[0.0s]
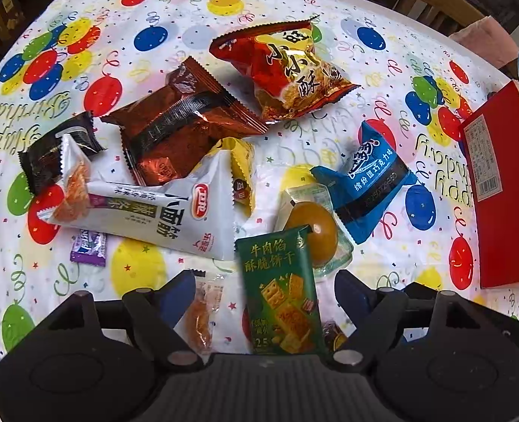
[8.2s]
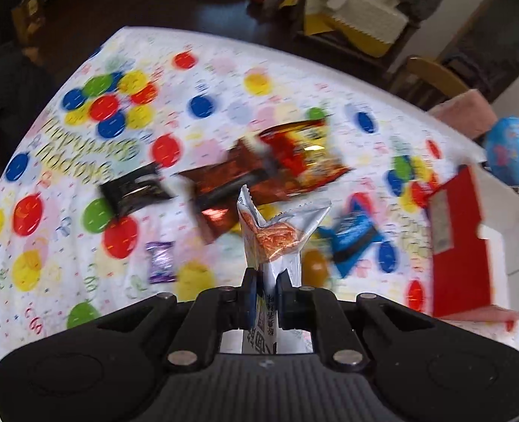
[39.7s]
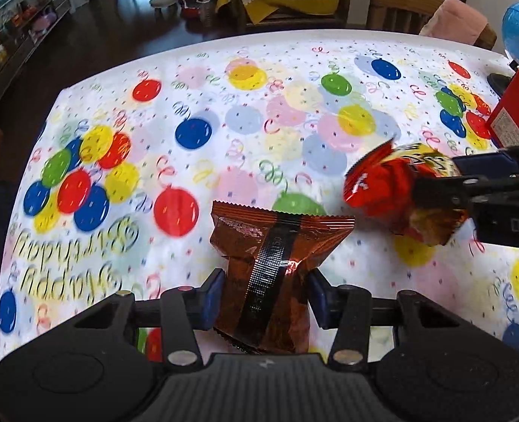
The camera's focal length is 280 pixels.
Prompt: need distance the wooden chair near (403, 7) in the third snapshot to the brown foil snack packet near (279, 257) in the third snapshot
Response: roughly 849 mm

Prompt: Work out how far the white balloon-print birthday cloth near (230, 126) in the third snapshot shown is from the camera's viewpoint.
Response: Estimated at 276 mm.

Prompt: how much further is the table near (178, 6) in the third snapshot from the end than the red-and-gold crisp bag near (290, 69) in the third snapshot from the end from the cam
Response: Approximately 84 mm.

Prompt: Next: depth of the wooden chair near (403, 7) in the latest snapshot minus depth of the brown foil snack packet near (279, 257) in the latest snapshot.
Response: 438 mm farther.

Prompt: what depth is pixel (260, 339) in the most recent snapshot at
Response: Estimated at 129 mm.

